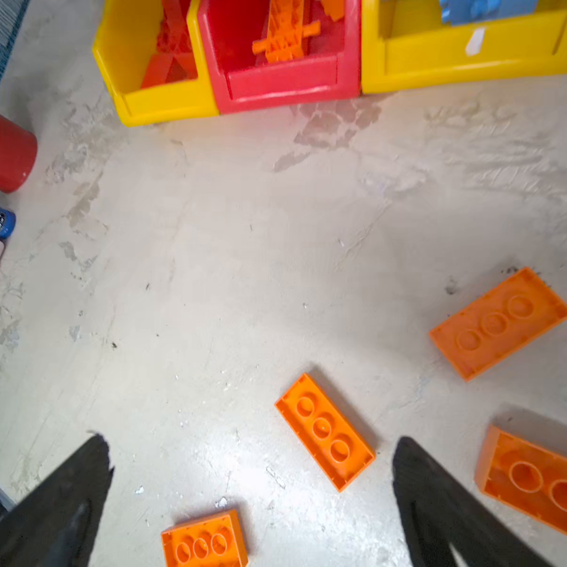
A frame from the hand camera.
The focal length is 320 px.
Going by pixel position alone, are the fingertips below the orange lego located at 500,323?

Yes.

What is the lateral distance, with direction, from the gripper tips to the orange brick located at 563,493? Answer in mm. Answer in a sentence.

To line the gripper up with the orange brick located at 563,493, it needs to move 154 mm to the right.

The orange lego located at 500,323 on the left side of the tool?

No

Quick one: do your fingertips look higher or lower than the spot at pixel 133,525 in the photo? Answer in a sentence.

The fingertips are higher in the photo.

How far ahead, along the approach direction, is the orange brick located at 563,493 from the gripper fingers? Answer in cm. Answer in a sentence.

The approach-axis offset between the TCP and the orange brick located at 563,493 is 3.6 cm.

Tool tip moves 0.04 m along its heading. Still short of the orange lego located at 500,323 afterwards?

Yes

